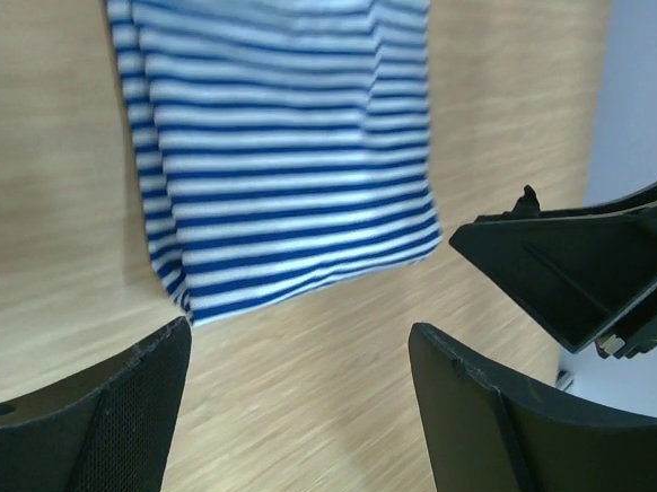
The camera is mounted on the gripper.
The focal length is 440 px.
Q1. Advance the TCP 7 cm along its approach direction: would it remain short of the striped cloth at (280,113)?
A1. yes

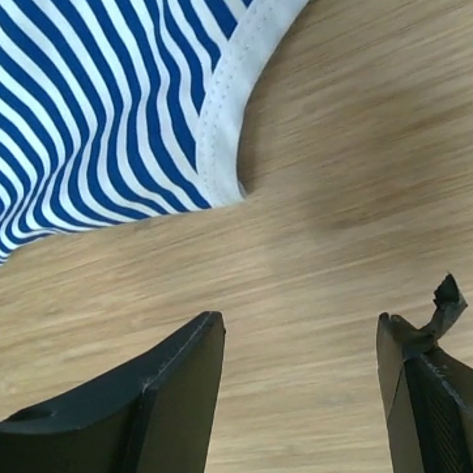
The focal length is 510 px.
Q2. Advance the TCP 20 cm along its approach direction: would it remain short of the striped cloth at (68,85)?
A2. no

